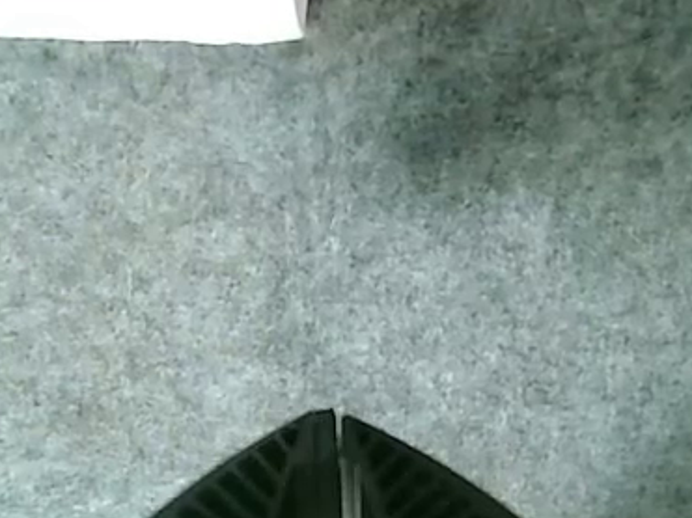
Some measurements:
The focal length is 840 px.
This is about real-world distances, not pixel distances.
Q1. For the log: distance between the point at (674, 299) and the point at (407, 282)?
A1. 56mm.

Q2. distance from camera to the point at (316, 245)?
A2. 171mm.

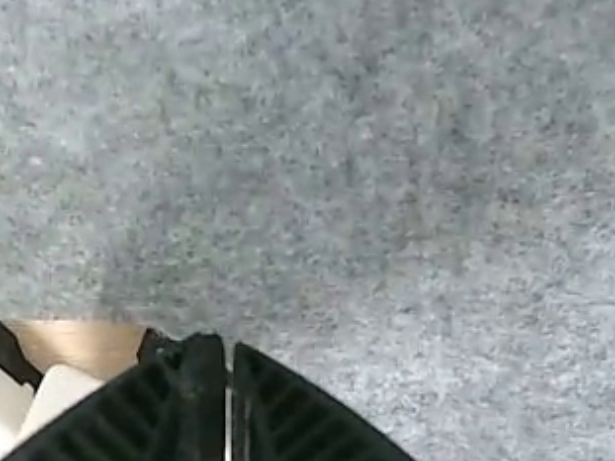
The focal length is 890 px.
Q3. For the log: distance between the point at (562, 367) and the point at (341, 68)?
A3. 89mm.

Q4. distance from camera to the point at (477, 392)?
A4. 215mm.

